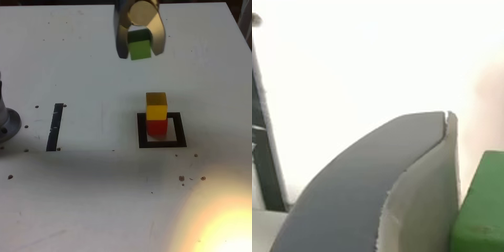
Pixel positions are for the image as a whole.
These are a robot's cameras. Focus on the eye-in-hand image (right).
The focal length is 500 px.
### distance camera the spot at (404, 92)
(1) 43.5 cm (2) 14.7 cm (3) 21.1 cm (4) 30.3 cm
4

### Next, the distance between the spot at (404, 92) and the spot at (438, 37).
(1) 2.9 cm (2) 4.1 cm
2

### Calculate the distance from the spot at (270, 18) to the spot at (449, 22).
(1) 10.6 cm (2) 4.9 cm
1

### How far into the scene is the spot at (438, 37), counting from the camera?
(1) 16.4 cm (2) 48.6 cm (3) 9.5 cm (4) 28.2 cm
4

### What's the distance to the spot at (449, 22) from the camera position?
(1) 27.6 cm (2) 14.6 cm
1

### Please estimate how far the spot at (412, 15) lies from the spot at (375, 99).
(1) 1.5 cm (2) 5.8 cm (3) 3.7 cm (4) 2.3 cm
2

